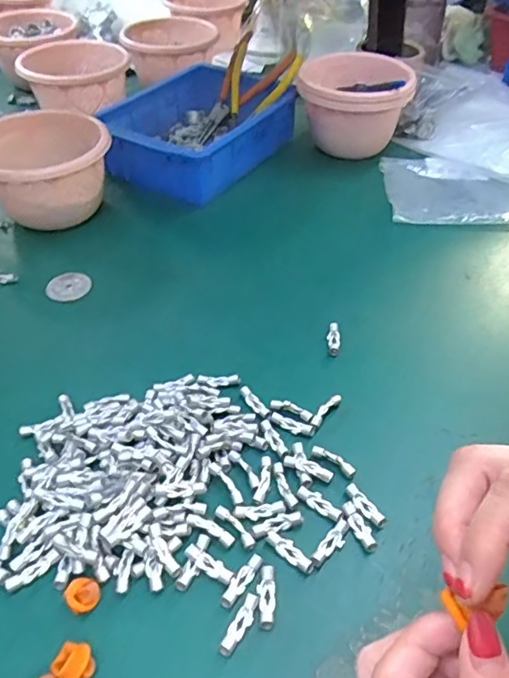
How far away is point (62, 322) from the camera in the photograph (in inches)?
20.72

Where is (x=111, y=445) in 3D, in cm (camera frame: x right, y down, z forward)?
(-10.4, 7.8, 40.3)

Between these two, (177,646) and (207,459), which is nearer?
(177,646)

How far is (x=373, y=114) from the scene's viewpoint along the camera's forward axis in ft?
2.29

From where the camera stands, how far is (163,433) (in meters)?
0.41

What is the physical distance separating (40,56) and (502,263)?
69.0cm

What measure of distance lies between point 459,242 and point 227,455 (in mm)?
385

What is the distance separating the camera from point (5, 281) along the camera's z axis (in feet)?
1.85

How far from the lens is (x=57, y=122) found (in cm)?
63.6

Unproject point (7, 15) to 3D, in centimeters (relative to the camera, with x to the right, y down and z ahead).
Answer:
(-40.4, -53.1, 92.3)

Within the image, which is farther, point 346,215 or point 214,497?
point 346,215

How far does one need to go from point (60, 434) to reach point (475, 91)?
0.81m

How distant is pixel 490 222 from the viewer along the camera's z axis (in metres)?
0.63

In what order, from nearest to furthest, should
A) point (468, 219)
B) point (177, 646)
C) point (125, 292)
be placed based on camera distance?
point (177, 646)
point (125, 292)
point (468, 219)

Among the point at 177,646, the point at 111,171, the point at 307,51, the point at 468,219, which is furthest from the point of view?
the point at 307,51

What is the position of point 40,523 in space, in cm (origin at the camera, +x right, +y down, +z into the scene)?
(-13.9, 12.1, 36.5)

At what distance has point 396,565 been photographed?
0.35m

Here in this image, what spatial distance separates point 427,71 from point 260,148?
274mm

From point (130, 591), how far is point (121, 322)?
262mm

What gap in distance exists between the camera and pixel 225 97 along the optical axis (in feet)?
2.57

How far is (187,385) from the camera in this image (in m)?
0.46

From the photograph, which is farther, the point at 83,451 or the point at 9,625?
the point at 83,451

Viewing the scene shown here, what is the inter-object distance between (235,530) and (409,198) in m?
0.48
